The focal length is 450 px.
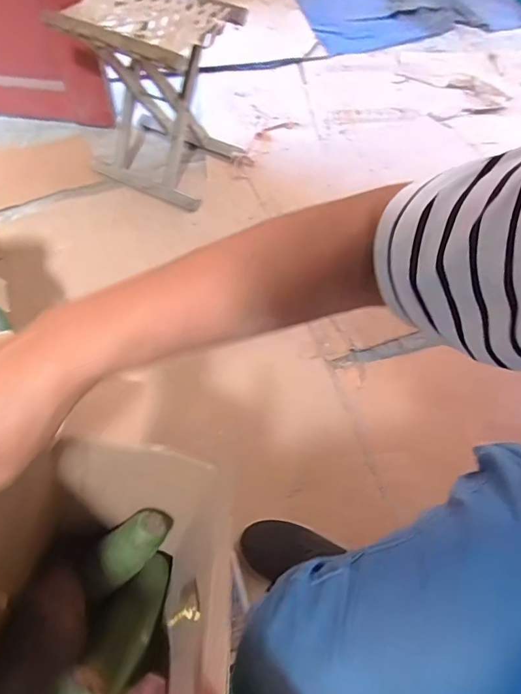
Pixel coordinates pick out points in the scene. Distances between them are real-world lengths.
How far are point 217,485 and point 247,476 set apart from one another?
2.23 inches

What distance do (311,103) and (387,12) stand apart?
24.91 inches

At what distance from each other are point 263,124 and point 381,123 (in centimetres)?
33.0

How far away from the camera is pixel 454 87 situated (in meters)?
1.413

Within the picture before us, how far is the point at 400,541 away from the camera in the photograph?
0.325m

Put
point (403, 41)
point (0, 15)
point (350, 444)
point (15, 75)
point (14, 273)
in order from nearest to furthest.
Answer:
point (350, 444) < point (14, 273) < point (0, 15) < point (15, 75) < point (403, 41)

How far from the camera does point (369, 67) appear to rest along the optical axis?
1449 mm

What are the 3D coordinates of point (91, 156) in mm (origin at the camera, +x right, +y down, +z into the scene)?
(-428, -479, 1163)

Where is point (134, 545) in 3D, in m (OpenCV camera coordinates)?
(-0.125, 0.197, 0.426)

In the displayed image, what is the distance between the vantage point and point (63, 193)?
1.076 metres

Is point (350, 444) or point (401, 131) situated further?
point (401, 131)

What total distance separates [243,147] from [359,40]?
0.692m

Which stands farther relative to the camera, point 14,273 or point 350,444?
point 14,273

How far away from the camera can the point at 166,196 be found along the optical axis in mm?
1064

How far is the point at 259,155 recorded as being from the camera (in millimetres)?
1191

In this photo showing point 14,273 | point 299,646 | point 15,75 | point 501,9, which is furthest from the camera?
point 501,9

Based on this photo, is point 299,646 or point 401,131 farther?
point 401,131

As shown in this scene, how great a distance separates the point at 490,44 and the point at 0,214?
163.9cm

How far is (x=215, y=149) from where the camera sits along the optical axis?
3.841ft

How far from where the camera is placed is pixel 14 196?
1.094 meters

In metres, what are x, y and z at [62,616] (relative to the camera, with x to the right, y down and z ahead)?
(-0.191, 0.261, 0.408)

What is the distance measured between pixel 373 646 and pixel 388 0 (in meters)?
2.002

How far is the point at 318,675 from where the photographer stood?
8.91 inches
